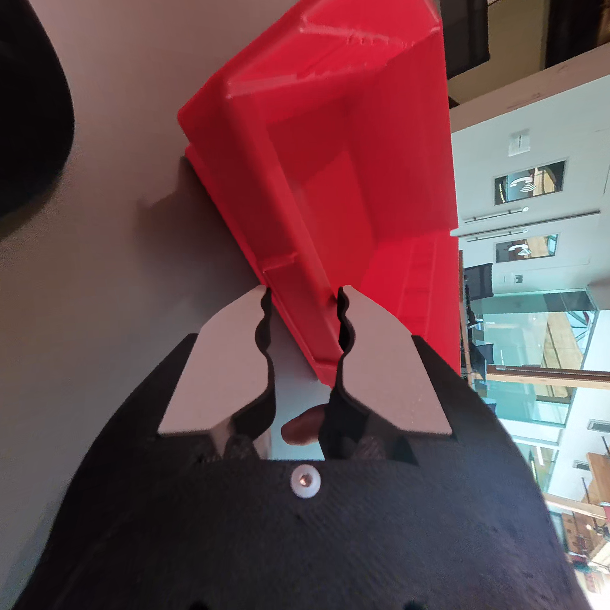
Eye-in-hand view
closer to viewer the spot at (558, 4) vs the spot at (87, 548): spot at (87, 548)
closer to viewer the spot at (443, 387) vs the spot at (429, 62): spot at (443, 387)
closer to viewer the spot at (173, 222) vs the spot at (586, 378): spot at (173, 222)
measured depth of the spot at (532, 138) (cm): 340.9
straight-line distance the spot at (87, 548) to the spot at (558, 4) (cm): 744.5
